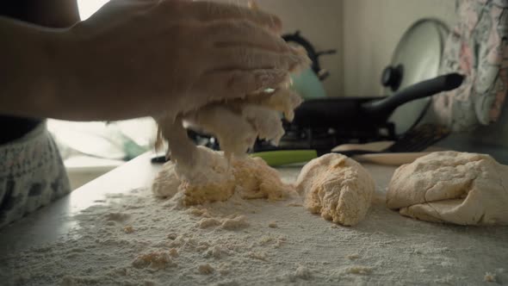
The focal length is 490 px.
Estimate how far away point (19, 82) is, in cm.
46.7
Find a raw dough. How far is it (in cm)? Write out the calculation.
Location: (229, 125)
Edges: (169, 152), (298, 96)
Apparent size = sqrt((298 - 169)^2 + (152 - 96)^2) = 141 px
Physical size ≈ 15.9 cm
Distance = focal length * physical size / apparent size = 490 * 15.9 / 141 = 55.3 cm
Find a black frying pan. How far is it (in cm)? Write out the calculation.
Location: (368, 104)
Edges: (294, 121), (461, 82)
Apparent size = sqrt((461 - 294)^2 + (121 - 82)^2) = 171 px
Physical size ≈ 35.0 cm
Distance = focal length * physical size / apparent size = 490 * 35.0 / 171 = 100.3 cm
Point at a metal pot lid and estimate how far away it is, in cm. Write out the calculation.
Location: (414, 68)
Edges: (397, 133), (430, 19)
Apparent size = sqrt((430 - 397)^2 + (133 - 19)^2) = 119 px
Physical size ≈ 26.0 cm
Distance = focal length * physical size / apparent size = 490 * 26.0 / 119 = 107.1 cm
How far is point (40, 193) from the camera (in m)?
0.72
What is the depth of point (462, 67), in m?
0.88
